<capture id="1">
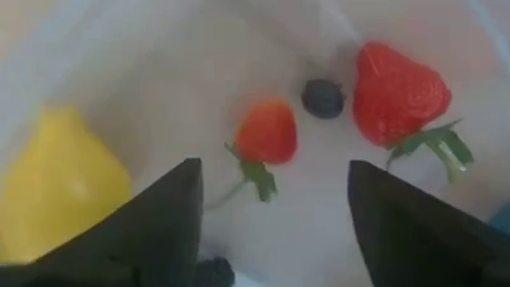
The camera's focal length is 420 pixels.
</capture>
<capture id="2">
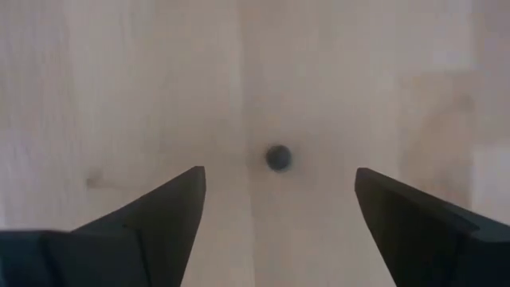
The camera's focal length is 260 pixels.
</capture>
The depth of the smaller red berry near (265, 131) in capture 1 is 15.1 cm.
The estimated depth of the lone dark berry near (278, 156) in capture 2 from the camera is 15.3 cm.
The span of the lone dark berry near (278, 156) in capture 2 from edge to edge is 1.6 cm.
